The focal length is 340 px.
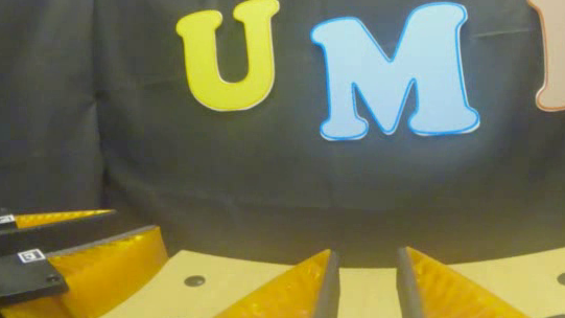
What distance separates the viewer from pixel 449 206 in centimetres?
68.1

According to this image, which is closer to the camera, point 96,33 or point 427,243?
point 427,243

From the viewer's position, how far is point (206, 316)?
0.624 metres

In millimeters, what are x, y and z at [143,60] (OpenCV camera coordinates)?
(-420, -299, 889)

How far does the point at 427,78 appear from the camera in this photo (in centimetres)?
61.7

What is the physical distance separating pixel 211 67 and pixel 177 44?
0.142m

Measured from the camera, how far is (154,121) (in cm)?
91.7

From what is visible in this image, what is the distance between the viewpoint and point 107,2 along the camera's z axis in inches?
35.92

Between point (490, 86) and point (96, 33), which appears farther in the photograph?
point (96, 33)

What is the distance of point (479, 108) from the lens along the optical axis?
595 millimetres

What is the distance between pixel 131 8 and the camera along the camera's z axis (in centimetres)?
87.8

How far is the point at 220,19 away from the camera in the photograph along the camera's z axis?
0.771m

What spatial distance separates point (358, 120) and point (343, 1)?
302 millimetres

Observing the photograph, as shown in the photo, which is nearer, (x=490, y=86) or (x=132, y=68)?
(x=490, y=86)

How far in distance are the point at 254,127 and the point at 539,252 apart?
79.8 centimetres

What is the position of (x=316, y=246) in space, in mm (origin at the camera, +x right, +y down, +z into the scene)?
(77, 252, 828)

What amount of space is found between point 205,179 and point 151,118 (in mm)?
250

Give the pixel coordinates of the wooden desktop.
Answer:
[530, 309]
